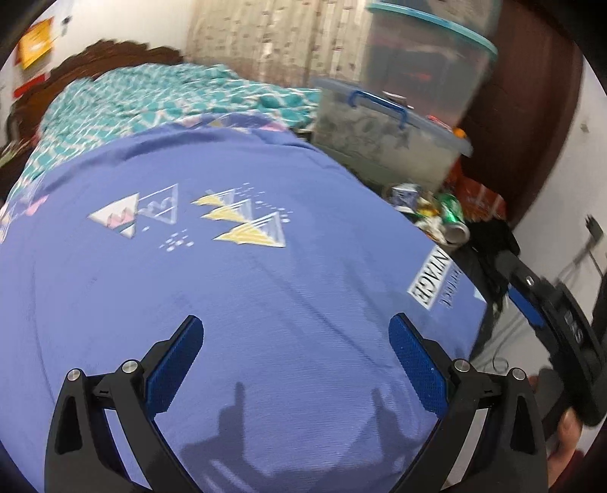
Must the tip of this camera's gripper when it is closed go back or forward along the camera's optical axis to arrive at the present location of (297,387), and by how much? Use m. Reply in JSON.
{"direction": "forward", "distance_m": 0.032}

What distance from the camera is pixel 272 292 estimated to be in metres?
0.22

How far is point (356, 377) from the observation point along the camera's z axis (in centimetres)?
17.5

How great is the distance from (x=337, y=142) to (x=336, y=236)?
1.418ft

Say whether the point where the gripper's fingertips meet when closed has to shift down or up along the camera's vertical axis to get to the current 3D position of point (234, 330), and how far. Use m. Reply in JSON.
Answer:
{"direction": "down", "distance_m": 0.029}

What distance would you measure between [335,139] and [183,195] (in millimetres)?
479

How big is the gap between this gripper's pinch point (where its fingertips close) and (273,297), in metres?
0.09

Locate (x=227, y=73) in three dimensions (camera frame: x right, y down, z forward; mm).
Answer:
(-452, -1177, 1116)

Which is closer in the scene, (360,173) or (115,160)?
(115,160)

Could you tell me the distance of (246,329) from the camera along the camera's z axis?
18.9cm

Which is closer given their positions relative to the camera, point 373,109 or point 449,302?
point 449,302

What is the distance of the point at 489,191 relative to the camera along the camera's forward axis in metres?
0.87

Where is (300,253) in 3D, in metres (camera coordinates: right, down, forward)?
(0.003, -0.002, 0.264)

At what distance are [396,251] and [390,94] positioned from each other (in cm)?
41.5

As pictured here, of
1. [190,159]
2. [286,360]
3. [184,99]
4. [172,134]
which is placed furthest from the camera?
[184,99]

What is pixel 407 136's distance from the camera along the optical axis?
1.536ft

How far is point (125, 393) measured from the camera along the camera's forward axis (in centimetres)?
4.8

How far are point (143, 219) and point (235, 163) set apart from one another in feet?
0.67

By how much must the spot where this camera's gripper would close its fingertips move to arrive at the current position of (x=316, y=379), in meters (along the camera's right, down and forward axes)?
(0.016, 0.066, 0.039)

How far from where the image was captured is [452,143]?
1.339 feet

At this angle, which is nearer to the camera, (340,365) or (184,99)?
(340,365)

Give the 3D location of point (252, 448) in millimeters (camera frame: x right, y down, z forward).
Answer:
(-32, 138, 122)

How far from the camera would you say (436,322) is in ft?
0.76

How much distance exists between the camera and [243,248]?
25.3 cm

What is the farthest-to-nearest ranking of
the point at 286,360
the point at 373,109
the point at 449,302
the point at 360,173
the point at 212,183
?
the point at 360,173 > the point at 373,109 > the point at 212,183 > the point at 449,302 > the point at 286,360

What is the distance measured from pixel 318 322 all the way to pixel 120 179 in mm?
399

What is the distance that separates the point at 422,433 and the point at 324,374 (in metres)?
0.11
